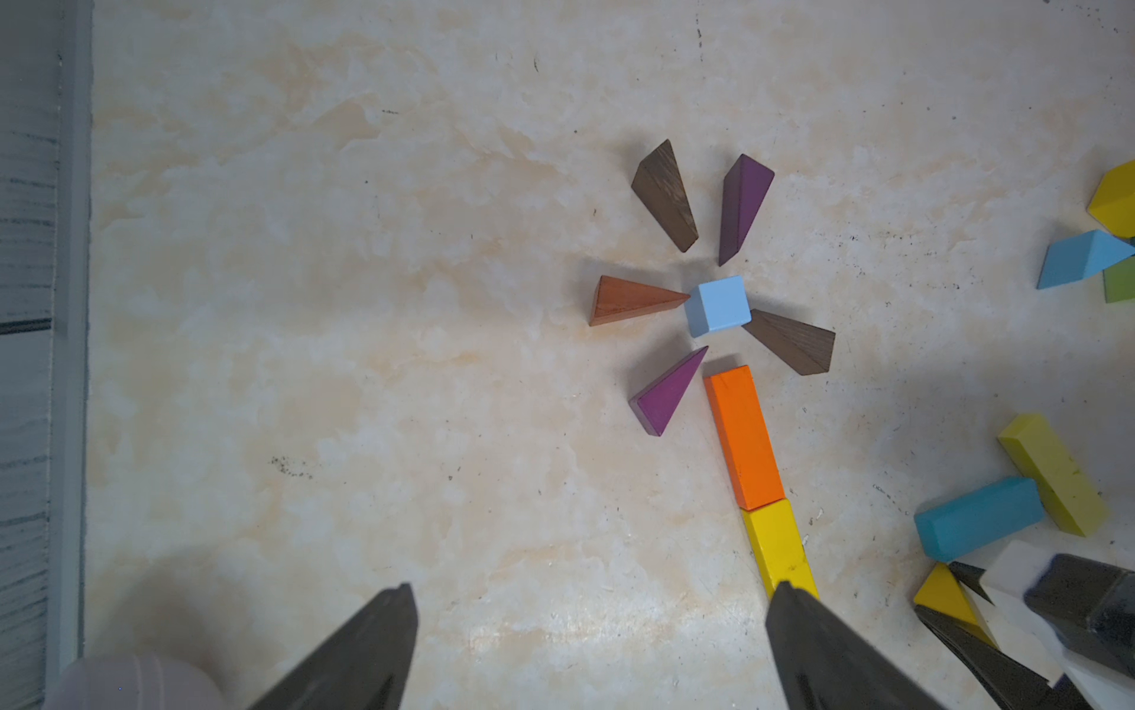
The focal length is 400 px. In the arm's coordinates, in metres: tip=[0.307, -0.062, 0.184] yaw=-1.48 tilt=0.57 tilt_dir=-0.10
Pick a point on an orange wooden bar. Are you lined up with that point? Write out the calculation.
Orange wooden bar: at (743, 436)
Spot straight below the gripper: (550, 481)
Error right in the image ~ 0.129 m
Error up in the image ~ 0.027 m
Image right, in the arm's axes = (cos(yaw), sin(yaw)) = (cos(-1.48), sin(-1.48)) = (0.091, -0.996)
Image up, in the arm's axes = (-sin(yaw), cos(yaw)) = (0.996, 0.091)
Move = error right * image right + error up * image up = 0.129 * (0.091, -0.996) + 0.027 * (0.996, 0.091) = (0.039, -0.126) m
New position = tip + move = (0.307, -0.062) + (0.039, -0.126) = (0.346, -0.188) m
Length of the move = sqrt(0.039**2 + (-0.126)**2) = 0.132 m
Lined up (within 0.02 m)? 0.132 >= 0.02, so no
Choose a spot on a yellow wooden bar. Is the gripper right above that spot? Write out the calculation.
Yellow wooden bar: at (779, 548)
Spot straight below the gripper: (550, 481)
Error right in the image ~ 0.153 m
Error up in the image ~ -0.042 m
Image right, in the arm's axes = (cos(yaw), sin(yaw)) = (cos(-1.48), sin(-1.48)) = (0.091, -0.996)
Image up, in the arm's axes = (-sin(yaw), cos(yaw)) = (0.996, 0.091)
Move = error right * image right + error up * image up = 0.153 * (0.091, -0.996) + (-0.042) * (0.996, 0.091) = (-0.028, -0.156) m
New position = tip + move = (0.307, -0.062) + (-0.028, -0.156) = (0.279, -0.218) m
Length of the move = sqrt((-0.028)**2 + (-0.156)**2) = 0.158 m
Lined up (within 0.02 m)? 0.158 >= 0.02, so no
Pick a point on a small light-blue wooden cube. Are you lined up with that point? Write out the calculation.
Small light-blue wooden cube: at (717, 305)
Spot straight below the gripper: (550, 481)
Error right in the image ~ 0.105 m
Error up in the image ~ 0.106 m
Image right, in the arm's axes = (cos(yaw), sin(yaw)) = (cos(-1.48), sin(-1.48)) = (0.091, -0.996)
Image up, in the arm's axes = (-sin(yaw), cos(yaw)) = (0.996, 0.091)
Move = error right * image right + error up * image up = 0.105 * (0.091, -0.996) + 0.106 * (0.996, 0.091) = (0.115, -0.095) m
New position = tip + move = (0.307, -0.062) + (0.115, -0.095) = (0.422, -0.157) m
Length of the move = sqrt(0.115**2 + (-0.095)**2) = 0.149 m
Lined up (within 0.02 m)? 0.149 >= 0.02, so no
